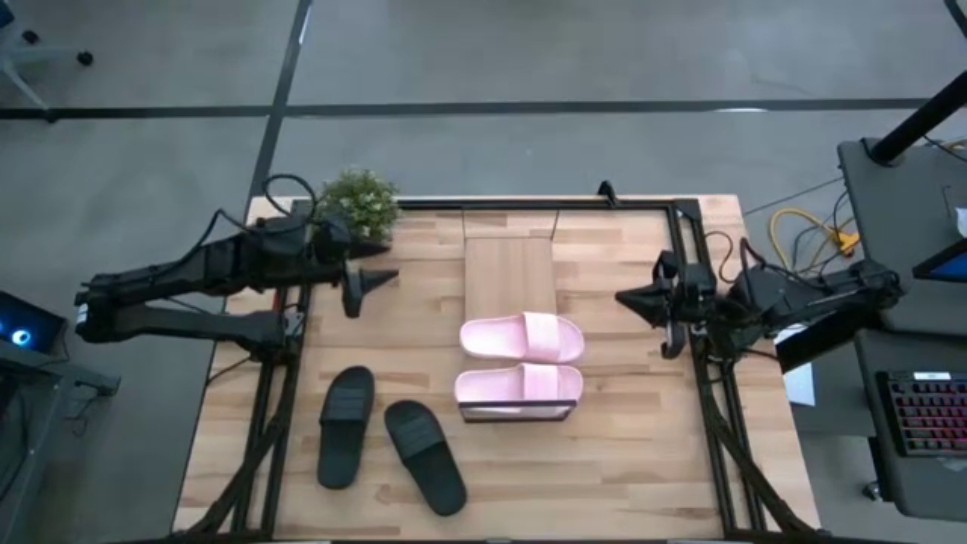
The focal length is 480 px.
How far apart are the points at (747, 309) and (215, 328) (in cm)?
87.4
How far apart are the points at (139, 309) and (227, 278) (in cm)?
23.6
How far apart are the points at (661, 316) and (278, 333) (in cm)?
69.3
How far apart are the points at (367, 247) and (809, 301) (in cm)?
71.0
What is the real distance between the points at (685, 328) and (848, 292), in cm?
29.6
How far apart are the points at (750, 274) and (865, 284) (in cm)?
24.8
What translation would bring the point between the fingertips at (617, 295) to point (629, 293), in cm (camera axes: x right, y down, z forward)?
1.8, -0.3, -0.5
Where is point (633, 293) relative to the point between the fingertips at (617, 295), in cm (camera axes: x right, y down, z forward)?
2.5, -0.3, -0.5
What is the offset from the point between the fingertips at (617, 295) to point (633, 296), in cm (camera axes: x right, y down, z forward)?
2.3, 0.2, -1.3
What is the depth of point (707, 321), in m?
0.748
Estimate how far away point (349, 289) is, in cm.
70.0
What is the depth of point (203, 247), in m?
0.682
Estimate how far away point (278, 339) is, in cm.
91.9
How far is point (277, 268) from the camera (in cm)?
66.3
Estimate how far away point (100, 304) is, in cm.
68.2
